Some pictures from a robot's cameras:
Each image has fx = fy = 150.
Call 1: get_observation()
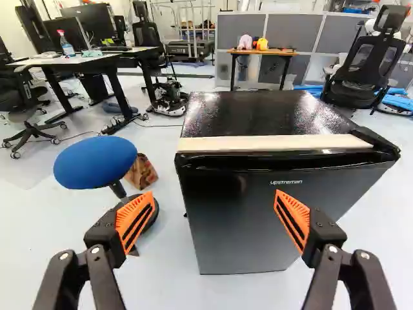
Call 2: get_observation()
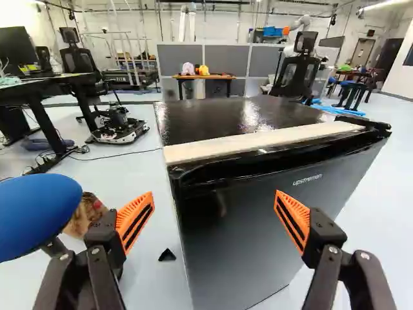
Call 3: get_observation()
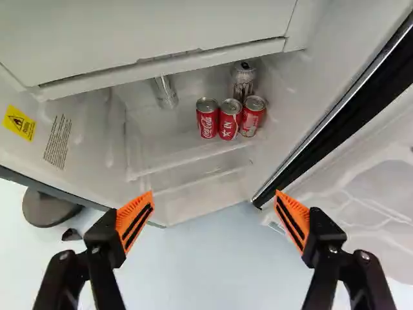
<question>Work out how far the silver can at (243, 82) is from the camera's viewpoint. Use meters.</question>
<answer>The silver can at (243, 82) sits 0.364 m from the camera.</answer>
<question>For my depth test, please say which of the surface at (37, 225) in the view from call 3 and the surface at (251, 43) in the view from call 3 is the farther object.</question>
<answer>Of the surface at (37, 225) in the view from call 3 and the surface at (251, 43) in the view from call 3, the more remote from the camera is the surface at (37, 225) in the view from call 3.</answer>
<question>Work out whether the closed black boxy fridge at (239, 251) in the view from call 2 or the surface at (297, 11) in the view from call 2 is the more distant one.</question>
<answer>Checking the closed black boxy fridge at (239, 251) in the view from call 2 against the surface at (297, 11) in the view from call 2, the farther from the camera turns out to be the surface at (297, 11) in the view from call 2.</answer>
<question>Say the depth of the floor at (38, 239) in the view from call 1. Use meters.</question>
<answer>The depth of the floor at (38, 239) in the view from call 1 is 0.939 m.</answer>
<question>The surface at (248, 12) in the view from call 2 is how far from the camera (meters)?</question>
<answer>Looking through the camera, the surface at (248, 12) in the view from call 2 is about 6.364 m away.</answer>
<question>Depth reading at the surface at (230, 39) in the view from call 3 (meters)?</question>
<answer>The camera is separated from the surface at (230, 39) in the view from call 3 by 0.198 m.</answer>
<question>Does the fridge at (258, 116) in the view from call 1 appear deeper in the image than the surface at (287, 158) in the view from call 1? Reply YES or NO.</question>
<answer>YES</answer>
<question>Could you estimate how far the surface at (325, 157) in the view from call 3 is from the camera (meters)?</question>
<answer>The camera sees the surface at (325, 157) in the view from call 3 at a depth of 0.291 m.</answer>
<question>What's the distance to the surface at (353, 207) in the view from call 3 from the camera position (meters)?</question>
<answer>The surface at (353, 207) in the view from call 3 has a depth from the camera of 0.267 m.</answer>
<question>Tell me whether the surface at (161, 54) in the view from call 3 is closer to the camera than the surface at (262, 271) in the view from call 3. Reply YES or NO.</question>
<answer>YES</answer>
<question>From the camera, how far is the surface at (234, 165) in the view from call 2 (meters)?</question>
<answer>In camera coordinates, the surface at (234, 165) in the view from call 2 has a depth of 0.210 m.</answer>
